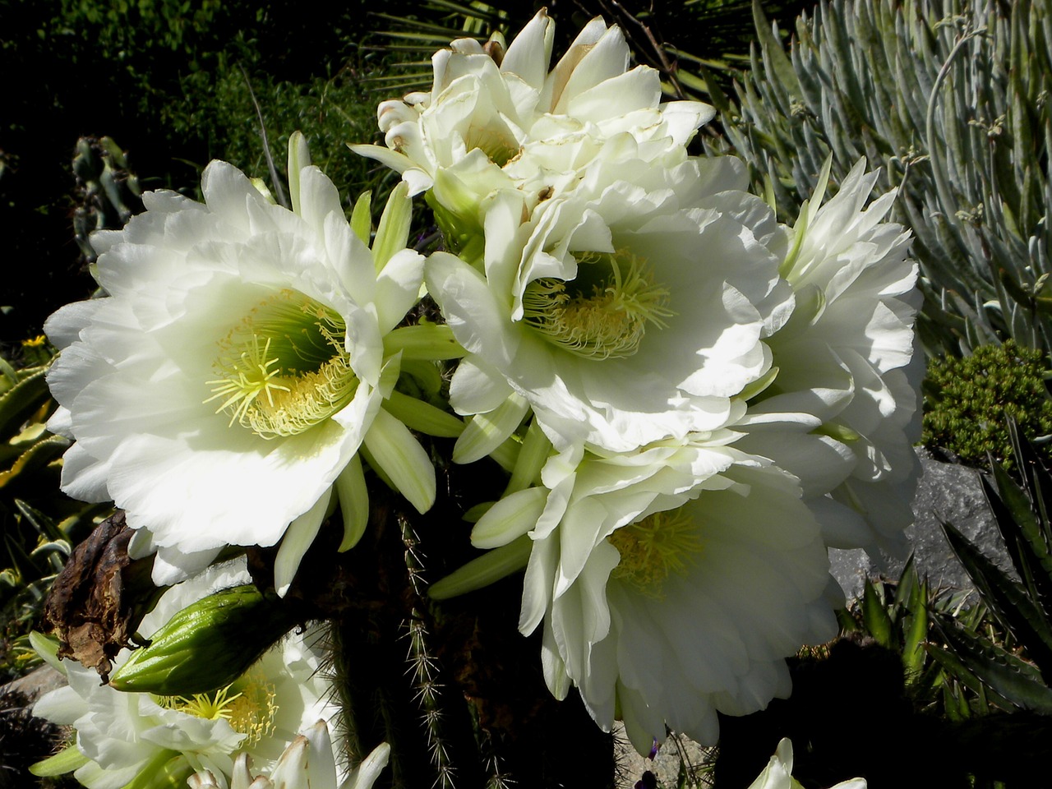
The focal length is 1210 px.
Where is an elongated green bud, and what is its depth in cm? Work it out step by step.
Location: (206, 644)
Opposite edges: (118, 688), (284, 606)
Size in pixels = √((284 − 118)² + (688 − 606)²) = 185 px
Real size ≈ 8.0 cm
Depth = focal length × real size / size in pixels = 1210 × 8.0 / 185 = 52.3 cm
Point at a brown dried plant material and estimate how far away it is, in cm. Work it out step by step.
Location: (97, 598)
Opposite edges: (85, 664), (118, 510)
Size in pixels = √((118 − 85)² + (664 − 510)²) = 157 px
Real size ≈ 6.9 cm
Depth = focal length × real size / size in pixels = 1210 × 6.9 / 157 = 53.2 cm
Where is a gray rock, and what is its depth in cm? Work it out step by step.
Location: (928, 532)
Opposite edges: (844, 590), (985, 498)
Size in pixels = √((985 − 844)² + (590 − 498)²) = 168 px
Real size ≈ 18.7 cm
Depth = focal length × real size / size in pixels = 1210 × 18.7 / 168 = 134.7 cm
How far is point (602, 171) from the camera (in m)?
0.483
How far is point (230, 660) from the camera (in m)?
0.523
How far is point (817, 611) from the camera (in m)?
0.532
